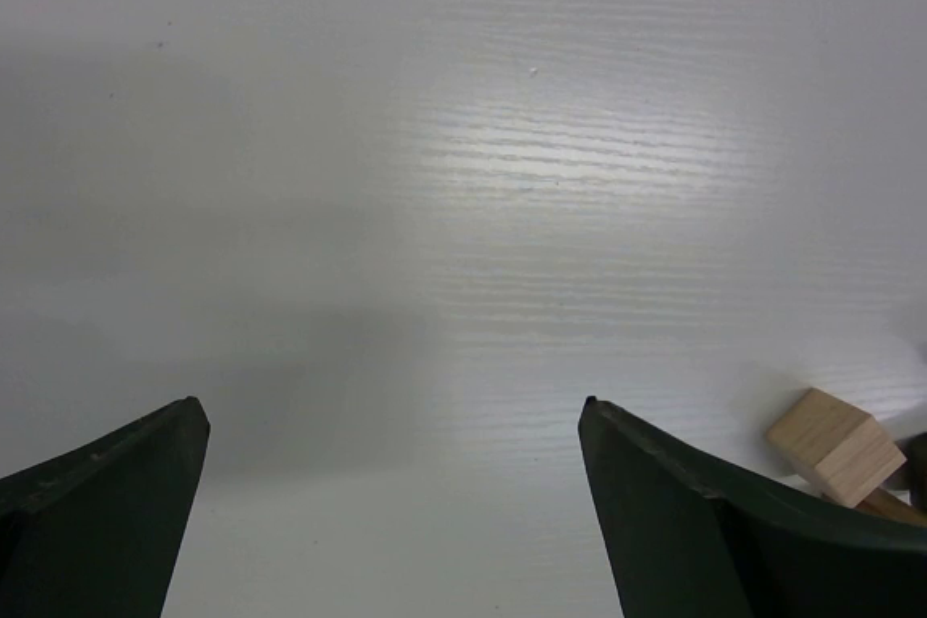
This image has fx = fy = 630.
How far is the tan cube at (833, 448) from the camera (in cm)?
23.6
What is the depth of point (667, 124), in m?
0.219
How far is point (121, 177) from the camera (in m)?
0.196
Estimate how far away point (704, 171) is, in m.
0.226
